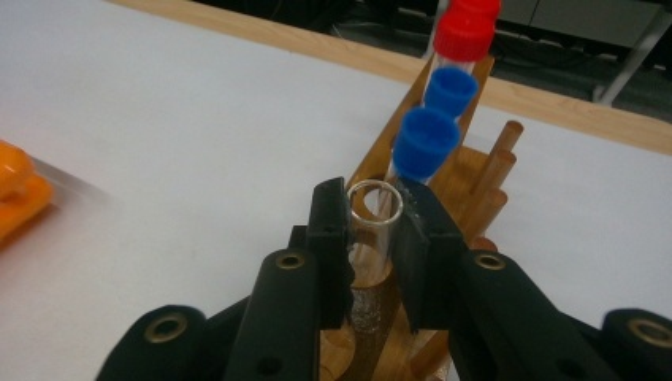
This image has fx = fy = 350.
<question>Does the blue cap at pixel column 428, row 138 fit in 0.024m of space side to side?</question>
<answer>yes</answer>
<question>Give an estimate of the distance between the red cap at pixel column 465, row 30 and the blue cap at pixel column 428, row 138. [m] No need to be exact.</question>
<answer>about 0.07m</answer>
